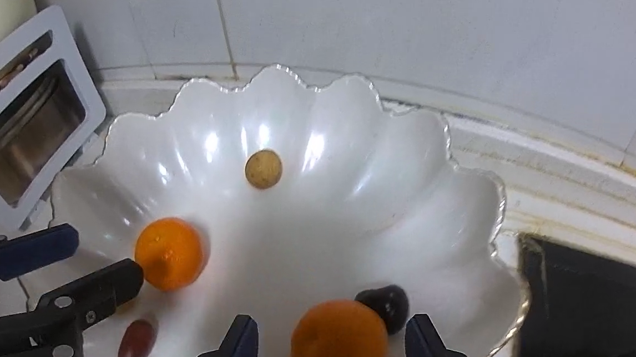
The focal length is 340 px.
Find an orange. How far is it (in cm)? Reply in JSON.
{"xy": [338, 348], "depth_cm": 14.3}
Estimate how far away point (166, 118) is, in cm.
22.5
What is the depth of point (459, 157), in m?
0.253
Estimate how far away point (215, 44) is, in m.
0.252
